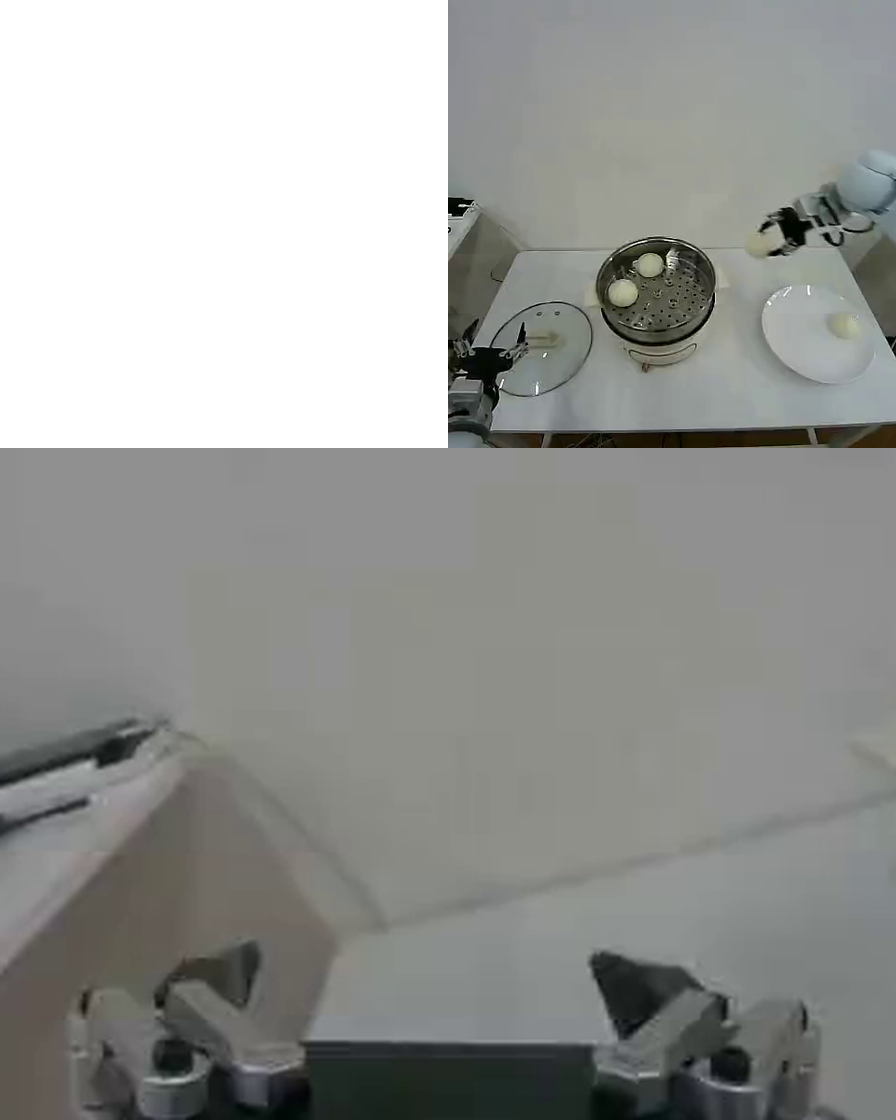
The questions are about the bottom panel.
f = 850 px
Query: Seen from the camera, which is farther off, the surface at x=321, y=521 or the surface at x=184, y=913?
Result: the surface at x=184, y=913
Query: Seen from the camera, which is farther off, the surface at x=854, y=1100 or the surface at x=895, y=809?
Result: the surface at x=895, y=809
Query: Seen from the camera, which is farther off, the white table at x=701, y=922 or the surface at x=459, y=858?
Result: the surface at x=459, y=858
